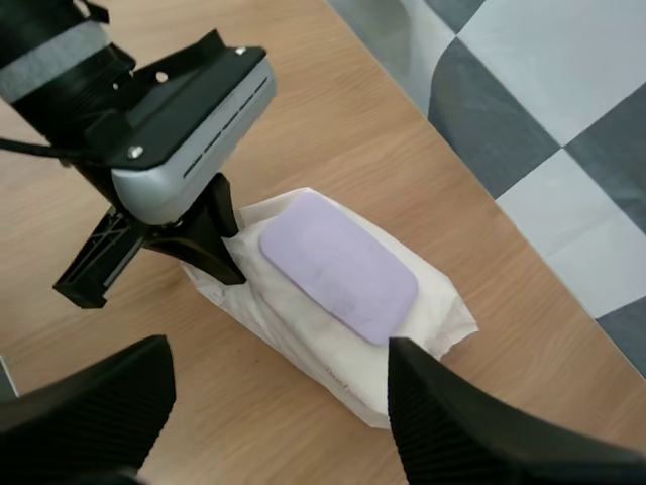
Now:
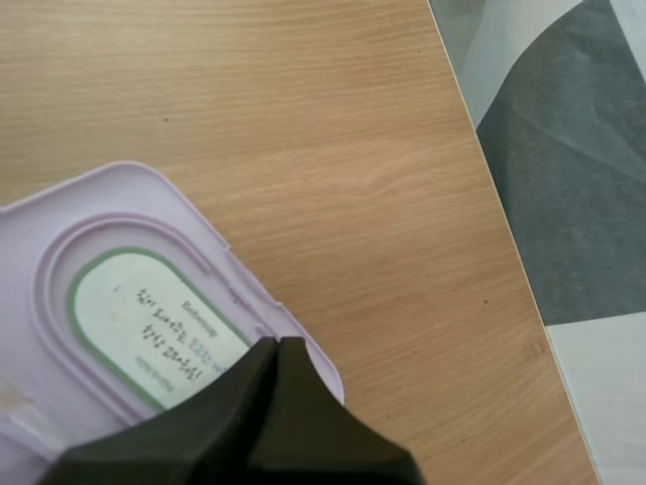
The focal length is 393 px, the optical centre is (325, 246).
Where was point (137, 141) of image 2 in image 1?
[278, 169]
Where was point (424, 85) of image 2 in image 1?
[390, 103]
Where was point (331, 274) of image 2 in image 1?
[380, 201]
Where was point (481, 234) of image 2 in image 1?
[445, 165]
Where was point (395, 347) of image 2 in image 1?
[421, 225]
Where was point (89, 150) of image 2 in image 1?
[261, 177]
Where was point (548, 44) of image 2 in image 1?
[443, 64]
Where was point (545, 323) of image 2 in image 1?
[494, 198]
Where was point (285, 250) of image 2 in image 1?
[356, 196]
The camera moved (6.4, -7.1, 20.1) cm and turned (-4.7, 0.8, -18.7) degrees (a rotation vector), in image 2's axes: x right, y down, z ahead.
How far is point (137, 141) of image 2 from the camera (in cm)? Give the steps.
Match in image 1: (278, 169)
Lens distortion: small
Corrected for the turn = (278, 169) rotated by (4.7, -0.8, 18.7) degrees = (305, 123)
Disparity in x = 305 - 137 = 168 px
Pixels from centre = 305 - 325 = -20 px
Depth = (focal length * move right - pixels from centre * move ahead) / disparity = (393 * 6.4 - (-20) * 20.1) / 168 = (2515.2 - (-402)) / 168 = 2917.2 / 168 = 17.4 cm
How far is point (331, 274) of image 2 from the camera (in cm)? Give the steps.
Match in image 1: (380, 201)
Lens distortion: small
Corrected for the turn = (380, 201) rotated by (4.7, -0.8, 18.7) degrees = (392, 188)
Disparity in y = 188 - 274 = -86 px
Pixels from centre = 188 - 246 = -58 px
Depth = (focal length * move down - pixels from centre * move ahead) / disparity = (393 * (-7.1) - (-58) * 20.1) / (-86) = (-2790.3 - (-1165.8)) / (-86) = -1624.5 / (-86) = 18.9 cm
